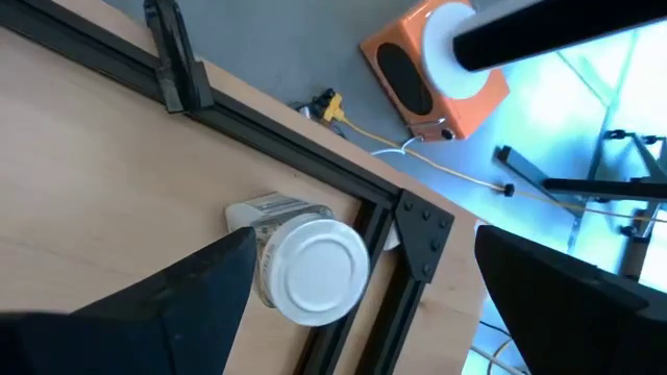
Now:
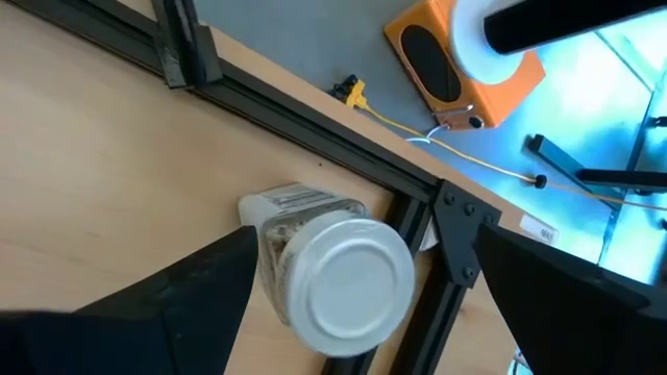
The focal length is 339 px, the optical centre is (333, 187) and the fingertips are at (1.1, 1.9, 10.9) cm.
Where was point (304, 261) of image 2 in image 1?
[281, 252]
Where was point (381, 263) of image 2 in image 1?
[342, 253]
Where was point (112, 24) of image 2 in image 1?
[119, 59]
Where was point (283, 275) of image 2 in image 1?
[266, 263]
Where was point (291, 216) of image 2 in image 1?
[272, 218]
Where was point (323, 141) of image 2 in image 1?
[299, 156]
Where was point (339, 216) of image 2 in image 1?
[308, 217]
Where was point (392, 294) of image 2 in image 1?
[350, 277]
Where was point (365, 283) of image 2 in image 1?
[329, 269]
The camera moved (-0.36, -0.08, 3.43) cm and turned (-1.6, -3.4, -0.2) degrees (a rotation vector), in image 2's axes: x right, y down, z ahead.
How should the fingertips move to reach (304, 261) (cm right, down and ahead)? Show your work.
Match in image 1: (281, 252)
Lens distortion: small, but there's too little parallax to triangulate reliably
Depth: about 10.4 cm
Right of the camera = (x - centre x) * depth / focal length = (304 - 333) * 10.4 / 339 = -0.9 cm
Down from the camera = (y - centre y) * depth / focal length = (261 - 187) * 10.4 / 339 = 2.3 cm
From the fingertips = (right, down, depth) - fingertips = (-0.9, 2.3, 10.4) - (1.1, 1.9, 10.9) = (-2.0, 0.4, -0.5) cm
Would the fingertips close on that exact spot? yes
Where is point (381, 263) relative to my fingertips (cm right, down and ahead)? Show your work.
Match in image 1: (342, 253)
Lens distortion: small
Corrected for the turn = (342, 253) rotated by (1.6, 3.4, 0.2) degrees = (362, 243)
Parallax in y = 243 - 263 = -20 px
Pixels from centre = 243 - 187 = 56 px
Depth = (focal length * move down - pixels from centre * move ahead) / parallax = (339 * (-0.08) - 56 * 3.43) / (-20) = (-27.12 - 192.08) / (-20) = -219.2 / (-20) = 11.0 cm
Right of the camera = (x - centre x) * depth / focal length = (381 - 333) * 11.0 / 339 = 1.6 cm
Down from the camera = (y - centre y) * depth / focal length = (263 - 187) * 11.0 / 339 = 2.5 cm
From the fingertips = (right, down, depth) - fingertips = (1.6, 2.5, 11.0) - (1.1, 1.9, 10.9) = (0.5, 0.6, 0.1) cm
Would the fingertips close on that exact spot? yes
